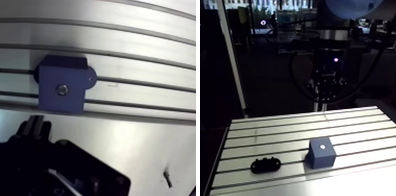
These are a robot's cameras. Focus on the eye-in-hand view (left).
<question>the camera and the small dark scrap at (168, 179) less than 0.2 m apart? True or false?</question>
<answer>False</answer>
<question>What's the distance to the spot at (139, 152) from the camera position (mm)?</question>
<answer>About 454 mm</answer>
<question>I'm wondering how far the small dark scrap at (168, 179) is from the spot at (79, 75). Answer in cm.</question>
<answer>About 36.8 cm</answer>
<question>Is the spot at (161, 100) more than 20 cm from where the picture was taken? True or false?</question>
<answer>True</answer>
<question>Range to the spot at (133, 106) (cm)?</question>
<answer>About 41.5 cm</answer>
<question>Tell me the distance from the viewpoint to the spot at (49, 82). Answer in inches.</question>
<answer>About 11.9 in</answer>
